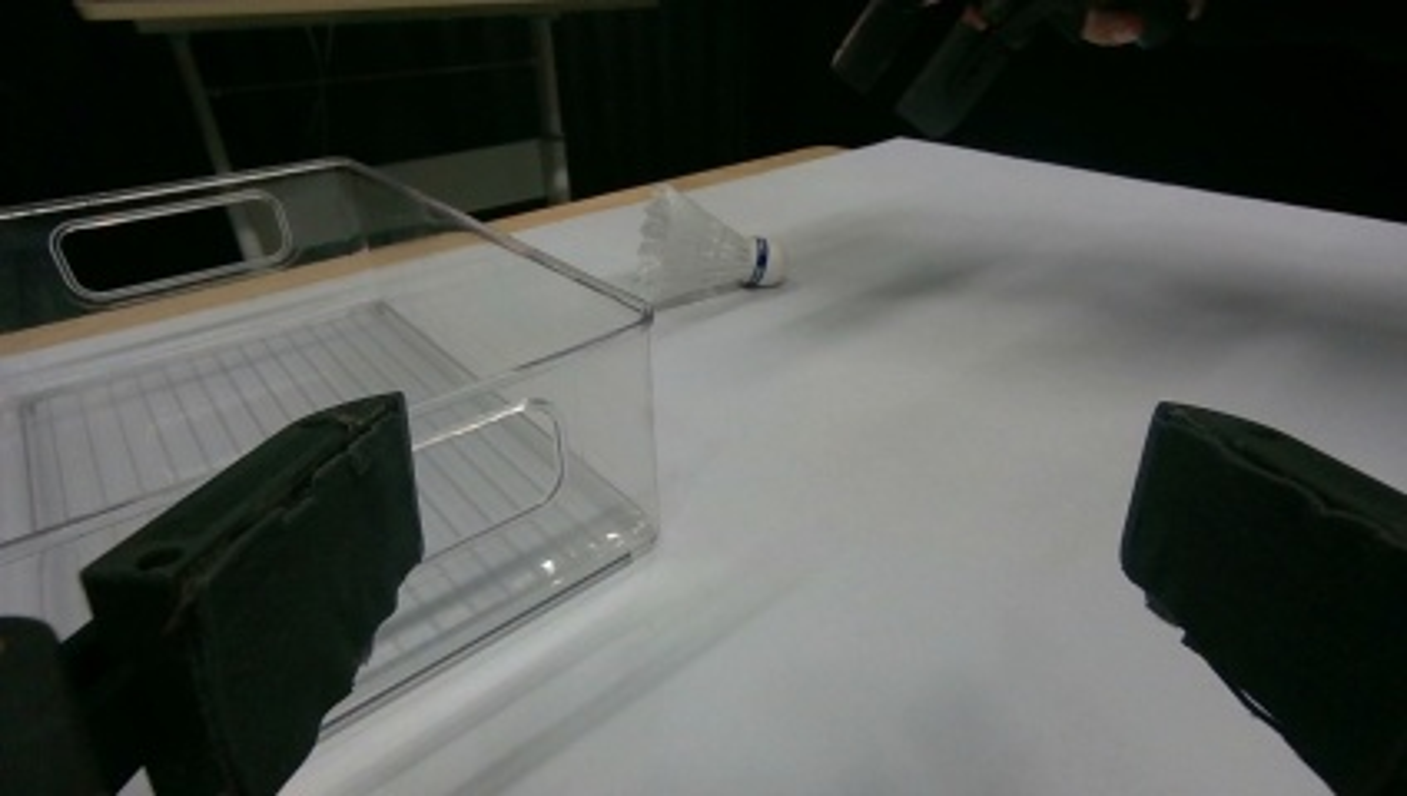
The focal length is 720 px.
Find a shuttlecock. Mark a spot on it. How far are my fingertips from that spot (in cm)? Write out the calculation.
Where the fingertips would meet: pixel (765, 446), depth ~ 11.4 cm
Shuttlecock: pixel (708, 253), depth ~ 37.3 cm
Forward = object depth - fingertip depth = 37.3 - 11.4 = 25.9 cm
Right of the fingertips ~ -0.7 cm
Down from the fingertips ~ -8.2 cm
Straight-line distance = sqrt(forward**2 + right**2 + down**2) = sqrt(25.9**2 + (-0.7)**2 + (-8.2)**2) = 27.2 cm
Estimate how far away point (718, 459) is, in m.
0.268
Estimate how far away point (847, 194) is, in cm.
55.5
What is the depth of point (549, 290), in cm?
22.7
